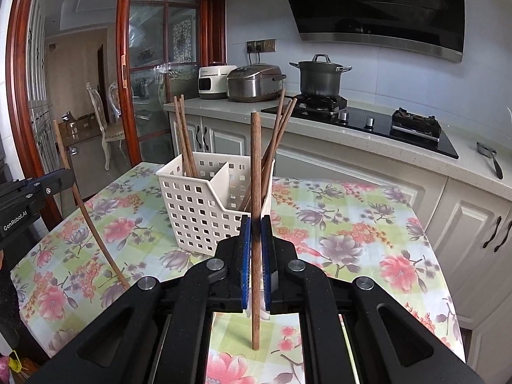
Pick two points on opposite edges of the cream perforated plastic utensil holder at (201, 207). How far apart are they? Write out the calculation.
Real size ≈ 16.1 cm
Edge pixels: (202, 253), (203, 152)
Size in pixels = √((203 − 202)² + (253 − 152)²) = 101 px
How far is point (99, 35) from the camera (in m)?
3.456
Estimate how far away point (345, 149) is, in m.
0.674
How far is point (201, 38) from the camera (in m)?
1.488
